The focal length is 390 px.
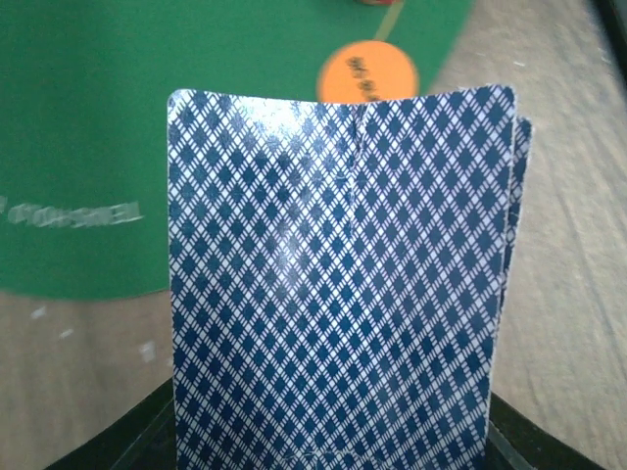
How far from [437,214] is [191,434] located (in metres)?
0.056

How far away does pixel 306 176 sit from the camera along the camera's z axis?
6.6 cm

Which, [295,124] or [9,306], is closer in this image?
[295,124]

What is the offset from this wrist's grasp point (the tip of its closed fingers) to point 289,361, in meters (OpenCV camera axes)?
(-0.006, -0.013, -0.028)

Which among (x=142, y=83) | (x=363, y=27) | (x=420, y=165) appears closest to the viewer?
(x=420, y=165)

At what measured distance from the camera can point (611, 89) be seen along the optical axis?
18.1 cm

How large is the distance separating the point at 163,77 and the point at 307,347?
20.8cm

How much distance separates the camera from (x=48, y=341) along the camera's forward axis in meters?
0.225

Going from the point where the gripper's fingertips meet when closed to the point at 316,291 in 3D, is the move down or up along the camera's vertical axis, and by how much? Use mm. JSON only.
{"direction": "up", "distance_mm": 26}

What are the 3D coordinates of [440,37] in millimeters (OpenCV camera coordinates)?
(62, -102, 193)

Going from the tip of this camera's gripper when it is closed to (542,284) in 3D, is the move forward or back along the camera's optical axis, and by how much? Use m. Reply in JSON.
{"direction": "forward", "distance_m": 0.086}

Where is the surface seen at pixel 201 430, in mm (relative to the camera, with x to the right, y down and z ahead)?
(-20, 34, 67)

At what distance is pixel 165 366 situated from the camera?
8.29 inches

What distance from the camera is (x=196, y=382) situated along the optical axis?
68 millimetres

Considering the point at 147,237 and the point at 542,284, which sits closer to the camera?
the point at 542,284

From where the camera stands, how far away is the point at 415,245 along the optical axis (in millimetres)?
62

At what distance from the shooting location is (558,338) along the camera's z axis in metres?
0.178

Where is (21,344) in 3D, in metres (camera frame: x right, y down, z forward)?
(-0.178, 0.064, 0.228)

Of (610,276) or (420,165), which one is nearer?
(420,165)

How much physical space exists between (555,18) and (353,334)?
20.7 cm

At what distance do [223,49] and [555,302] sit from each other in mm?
217

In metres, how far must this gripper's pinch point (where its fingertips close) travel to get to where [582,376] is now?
0.149

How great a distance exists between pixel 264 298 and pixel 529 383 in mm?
167

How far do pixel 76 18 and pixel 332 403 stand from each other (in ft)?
0.909

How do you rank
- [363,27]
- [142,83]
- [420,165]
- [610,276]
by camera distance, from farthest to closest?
[142,83], [363,27], [610,276], [420,165]

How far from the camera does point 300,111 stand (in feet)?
0.217

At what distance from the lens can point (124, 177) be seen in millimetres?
220
